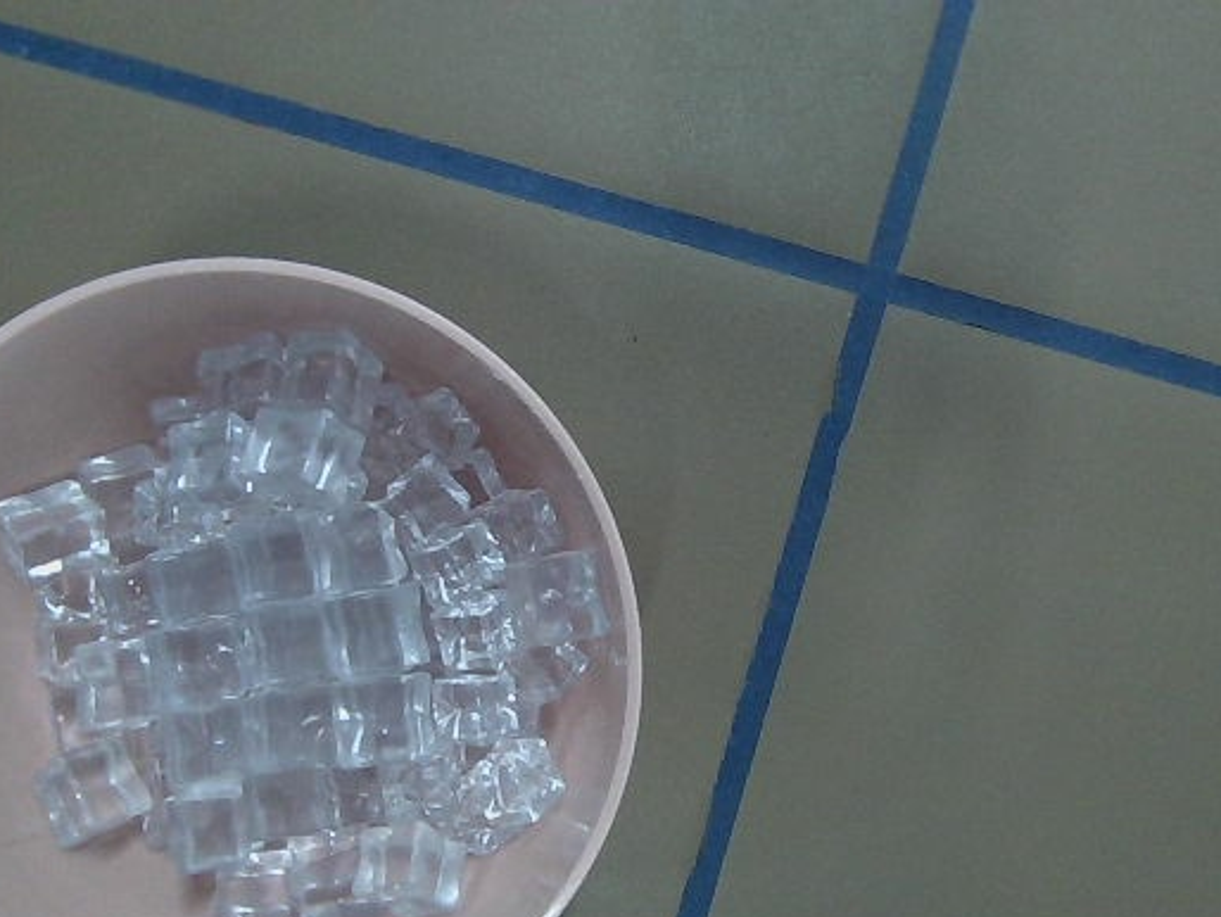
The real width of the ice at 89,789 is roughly 1 in.
